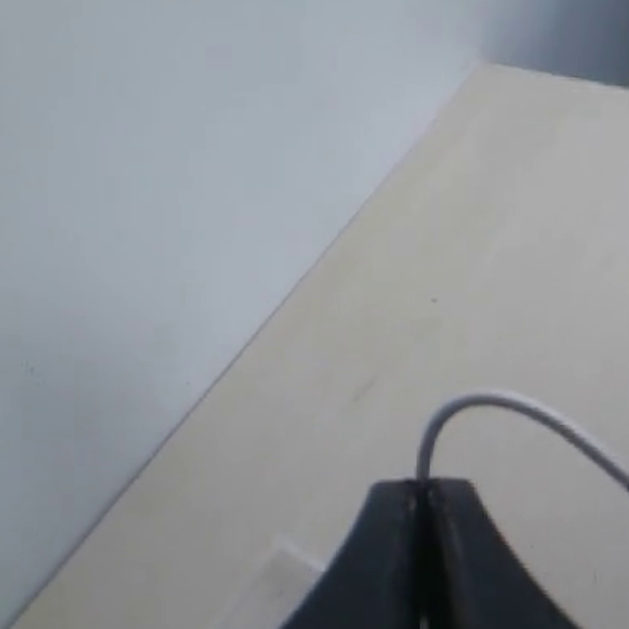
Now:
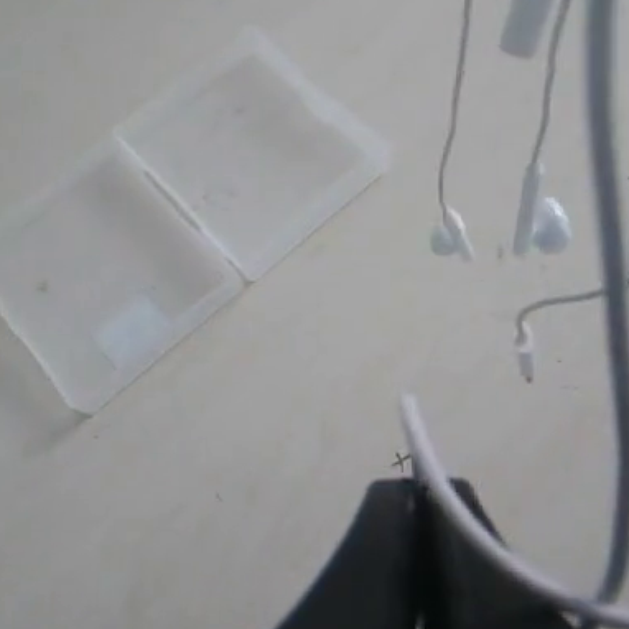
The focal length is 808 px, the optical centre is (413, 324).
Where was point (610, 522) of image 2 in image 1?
out of view
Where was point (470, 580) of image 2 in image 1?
on the gripper
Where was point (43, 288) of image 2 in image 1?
out of view
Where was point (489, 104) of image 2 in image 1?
hidden
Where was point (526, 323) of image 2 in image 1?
out of view
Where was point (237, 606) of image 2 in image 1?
out of view
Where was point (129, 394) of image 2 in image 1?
out of view
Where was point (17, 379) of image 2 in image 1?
out of view
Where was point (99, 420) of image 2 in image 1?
out of view
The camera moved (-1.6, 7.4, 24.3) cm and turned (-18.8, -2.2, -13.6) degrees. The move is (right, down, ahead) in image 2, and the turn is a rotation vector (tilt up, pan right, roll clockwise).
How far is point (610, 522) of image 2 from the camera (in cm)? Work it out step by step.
Same point in image 1: out of view, so can't triangulate
Estimated depth ≈ 33.0 cm
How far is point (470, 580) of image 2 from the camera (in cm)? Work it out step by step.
Same point in image 1: it moves with the camera, so can't triangulate
Estimated depth ≈ 8.7 cm
